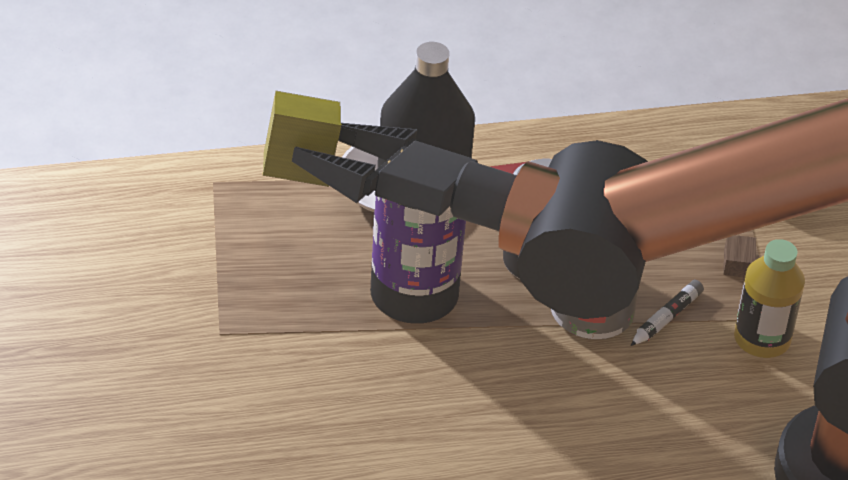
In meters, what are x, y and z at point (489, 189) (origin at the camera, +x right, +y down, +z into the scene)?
(0.056, -0.043, 2.191)

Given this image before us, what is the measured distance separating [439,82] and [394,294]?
0.256 meters

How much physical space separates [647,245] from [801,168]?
0.501ft

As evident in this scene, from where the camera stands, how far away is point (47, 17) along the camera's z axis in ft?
12.753

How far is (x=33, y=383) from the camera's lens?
94.78 inches

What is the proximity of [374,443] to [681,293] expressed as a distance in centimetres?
35.7

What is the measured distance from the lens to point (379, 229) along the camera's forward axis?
2429mm

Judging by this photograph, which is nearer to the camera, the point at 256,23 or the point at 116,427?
the point at 116,427

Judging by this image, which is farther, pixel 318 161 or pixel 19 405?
pixel 19 405

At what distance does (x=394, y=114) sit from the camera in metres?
2.330

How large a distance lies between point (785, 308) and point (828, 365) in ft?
0.758

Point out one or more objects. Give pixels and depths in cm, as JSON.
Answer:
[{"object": "marker", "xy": [668, 312], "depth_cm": 249.7}, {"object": "cube", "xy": [301, 132], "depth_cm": 222.2}]

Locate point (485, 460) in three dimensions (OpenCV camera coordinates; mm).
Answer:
(57, 205, 2371)

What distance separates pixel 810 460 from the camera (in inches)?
92.41

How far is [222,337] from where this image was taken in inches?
96.94

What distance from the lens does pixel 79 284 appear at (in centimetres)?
250.2

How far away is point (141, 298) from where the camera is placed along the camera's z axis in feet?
8.179

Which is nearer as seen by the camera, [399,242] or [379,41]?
[399,242]
